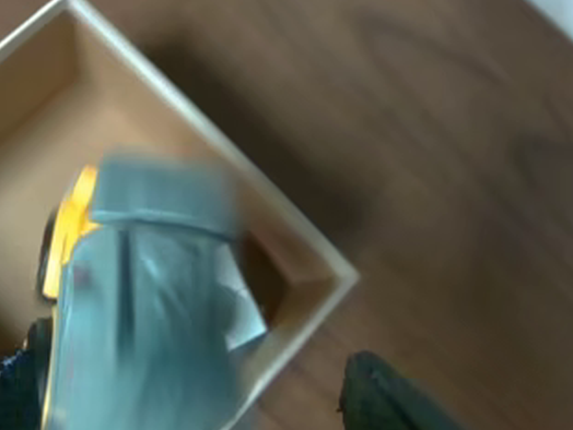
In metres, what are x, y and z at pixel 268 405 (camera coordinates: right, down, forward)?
(-0.012, 0.109, 0.355)

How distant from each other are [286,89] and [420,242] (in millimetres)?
128

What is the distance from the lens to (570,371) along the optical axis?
409mm

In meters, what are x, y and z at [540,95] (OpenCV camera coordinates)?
(0.170, -0.083, 0.435)

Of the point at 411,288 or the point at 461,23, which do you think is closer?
the point at 411,288

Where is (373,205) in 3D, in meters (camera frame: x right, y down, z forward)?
(0.052, -0.006, 0.391)

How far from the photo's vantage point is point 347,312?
37.6 cm

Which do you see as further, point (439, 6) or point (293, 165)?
point (439, 6)

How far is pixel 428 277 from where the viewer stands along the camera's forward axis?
394mm

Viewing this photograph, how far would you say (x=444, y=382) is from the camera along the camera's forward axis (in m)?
0.386

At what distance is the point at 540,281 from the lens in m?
0.414

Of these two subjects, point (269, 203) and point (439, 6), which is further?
point (439, 6)

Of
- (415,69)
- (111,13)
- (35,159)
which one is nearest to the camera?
(35,159)

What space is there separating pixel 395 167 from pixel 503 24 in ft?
0.443

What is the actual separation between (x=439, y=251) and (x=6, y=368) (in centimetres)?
34.1

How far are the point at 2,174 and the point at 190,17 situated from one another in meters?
0.155

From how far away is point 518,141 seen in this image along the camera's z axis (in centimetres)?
42.6

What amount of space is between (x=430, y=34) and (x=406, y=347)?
207 millimetres

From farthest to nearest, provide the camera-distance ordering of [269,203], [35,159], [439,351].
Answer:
[439,351], [35,159], [269,203]

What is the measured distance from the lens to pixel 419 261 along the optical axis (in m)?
0.394

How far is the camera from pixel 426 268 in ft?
1.293

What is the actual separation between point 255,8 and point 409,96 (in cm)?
11.8

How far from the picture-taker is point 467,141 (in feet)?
1.363
